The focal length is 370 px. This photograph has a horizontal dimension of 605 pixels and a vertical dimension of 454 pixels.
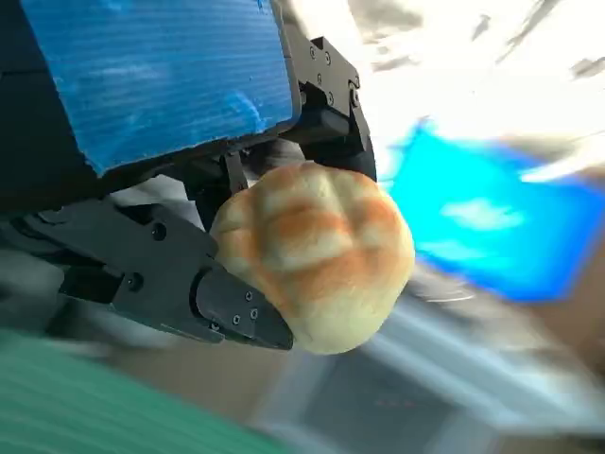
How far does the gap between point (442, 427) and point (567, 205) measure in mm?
698

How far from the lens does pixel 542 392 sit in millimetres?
664

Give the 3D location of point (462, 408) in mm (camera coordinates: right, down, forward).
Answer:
(312, 345, 709)

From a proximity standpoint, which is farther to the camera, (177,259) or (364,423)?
(364,423)

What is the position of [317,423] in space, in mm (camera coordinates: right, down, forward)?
(35, 423, 804)

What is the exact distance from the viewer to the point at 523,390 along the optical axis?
671 mm

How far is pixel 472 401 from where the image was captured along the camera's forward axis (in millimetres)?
700

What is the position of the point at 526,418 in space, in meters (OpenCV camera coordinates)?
(0.415, 0.350, 0.678)

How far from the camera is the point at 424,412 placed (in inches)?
28.80

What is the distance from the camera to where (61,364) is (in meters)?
0.352

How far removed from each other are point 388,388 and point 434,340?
0.140 m

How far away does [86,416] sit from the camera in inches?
12.35

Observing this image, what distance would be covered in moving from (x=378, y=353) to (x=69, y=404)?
21.97 inches

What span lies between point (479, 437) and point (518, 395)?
4.58 inches

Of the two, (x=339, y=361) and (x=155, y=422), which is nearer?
(x=155, y=422)

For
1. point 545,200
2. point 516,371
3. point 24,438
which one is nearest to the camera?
point 24,438

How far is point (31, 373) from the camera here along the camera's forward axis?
1.079 ft

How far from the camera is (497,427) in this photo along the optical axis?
0.696 m

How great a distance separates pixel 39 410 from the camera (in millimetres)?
299

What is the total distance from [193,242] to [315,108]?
2.09 inches

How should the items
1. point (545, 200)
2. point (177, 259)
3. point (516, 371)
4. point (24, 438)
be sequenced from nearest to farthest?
point (177, 259)
point (24, 438)
point (516, 371)
point (545, 200)

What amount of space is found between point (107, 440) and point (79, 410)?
0.124ft

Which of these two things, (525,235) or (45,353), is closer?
(45,353)
